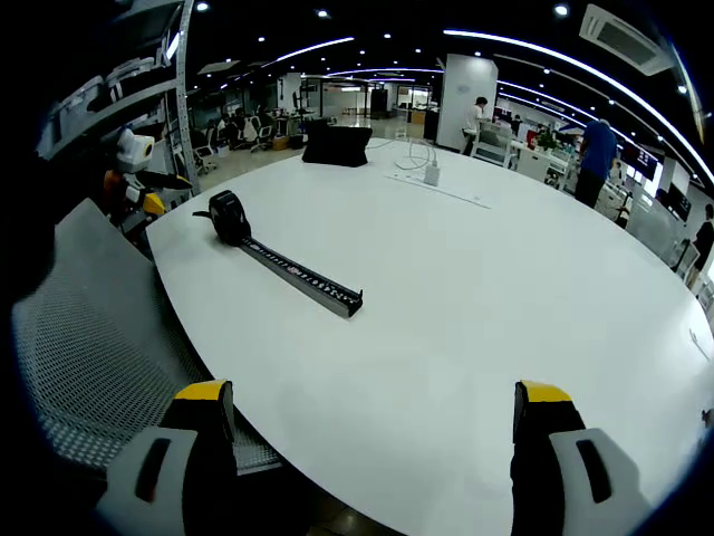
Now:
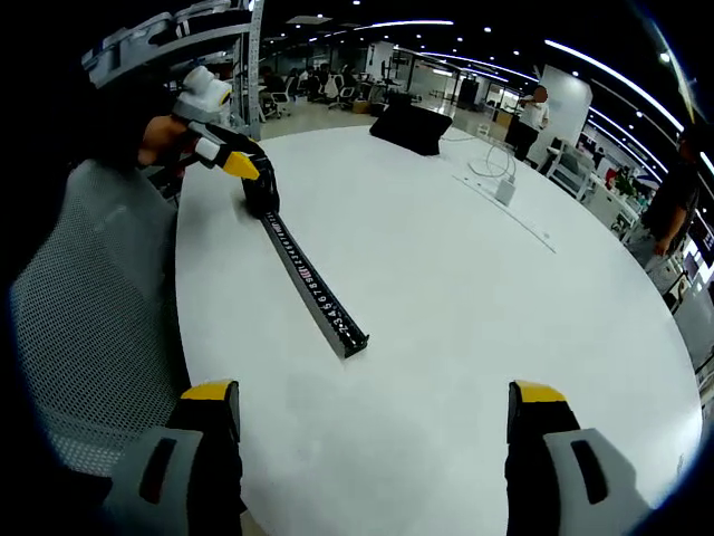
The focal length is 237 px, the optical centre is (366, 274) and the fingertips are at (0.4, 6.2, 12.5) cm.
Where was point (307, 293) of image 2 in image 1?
[299, 282]
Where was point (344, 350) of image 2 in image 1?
[347, 310]
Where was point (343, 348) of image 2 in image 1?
[346, 309]
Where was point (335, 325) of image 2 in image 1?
[332, 295]
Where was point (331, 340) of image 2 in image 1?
[332, 307]
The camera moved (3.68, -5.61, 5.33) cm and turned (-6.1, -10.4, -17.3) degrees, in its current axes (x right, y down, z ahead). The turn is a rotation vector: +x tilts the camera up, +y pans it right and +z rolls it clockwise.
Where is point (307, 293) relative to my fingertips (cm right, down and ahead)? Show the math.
Same point in image 1: (299, 282)
Lens distortion: small
Without the rotation = (299, 282) rotated by (6.1, 10.4, 17.3) degrees = (347, 244)
Disparity in y = 244 - 293 = -49 px
Pixels from centre = 244 - 274 = -30 px
Depth = (focal length * move down - pixels from centre * move ahead) / disparity = (237 * (-5.61) - (-30) * 5.33) / (-49) = (-1329.57 - (-159.9)) / (-49) = -1169.67 / (-49) = 23.9 cm
Right of the camera ~ -6.1 cm
Down from the camera ~ 1.9 cm
From the fingertips = (right, down, depth) - fingertips = (-6.1, 1.9, 23.9) - (0.4, 6.2, 12.5) = (-6.5, -4.3, 11.4) cm
If I closed now, would that point be between the fingertips? no
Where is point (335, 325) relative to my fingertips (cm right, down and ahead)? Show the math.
Same point in image 1: (332, 295)
Lens distortion: small
Without the rotation = (332, 295) rotated by (6.1, 10.4, 17.3) degrees = (374, 265)
Disparity in y = 265 - 325 = -60 px
Pixels from centre = 265 - 274 = -9 px
Depth = (focal length * move down - pixels from centre * move ahead) / disparity = (237 * (-5.61) - (-9) * 5.33) / (-60) = (-1329.57 - (-47.97)) / (-60) = -1281.6 / (-60) = 21.4 cm
Right of the camera ~ -2.9 cm
Down from the camera ~ 4.7 cm
From the fingertips = (right, down, depth) - fingertips = (-2.9, 4.7, 21.4) - (0.4, 6.2, 12.5) = (-3.3, -1.5, 8.9) cm
If I closed now, would that point be between the fingertips? no
